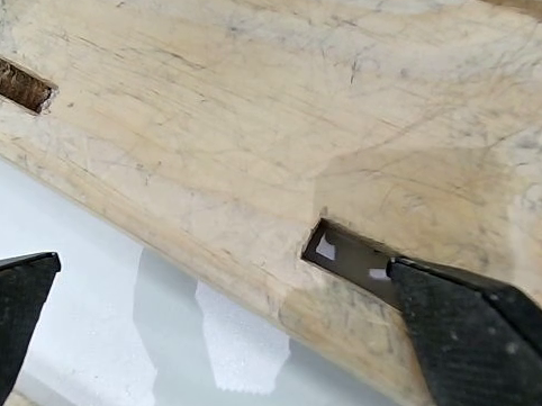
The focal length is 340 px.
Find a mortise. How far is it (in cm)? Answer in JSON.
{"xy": [2, 78], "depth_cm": 11.5}
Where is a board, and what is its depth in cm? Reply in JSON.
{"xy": [220, 106], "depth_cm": 10.2}
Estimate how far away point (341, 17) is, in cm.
10.1
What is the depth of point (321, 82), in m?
0.10
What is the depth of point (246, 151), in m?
0.10
